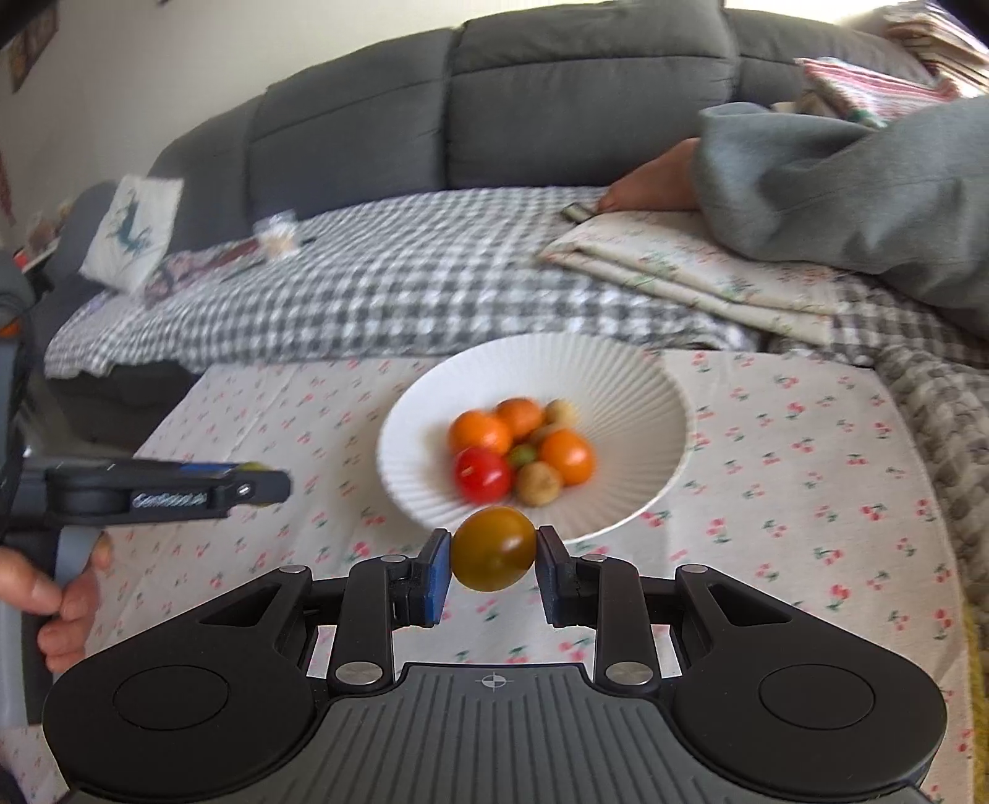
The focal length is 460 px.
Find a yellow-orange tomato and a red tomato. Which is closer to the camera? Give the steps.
Yellow-orange tomato: at (493, 548), depth ≈ 13.2 cm
Red tomato: at (483, 474), depth ≈ 27.9 cm
Comparison: 13.2 < 27.9
Answer: yellow-orange tomato
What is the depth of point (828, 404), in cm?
30.4
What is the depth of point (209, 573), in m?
0.309
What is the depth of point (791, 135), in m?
0.346
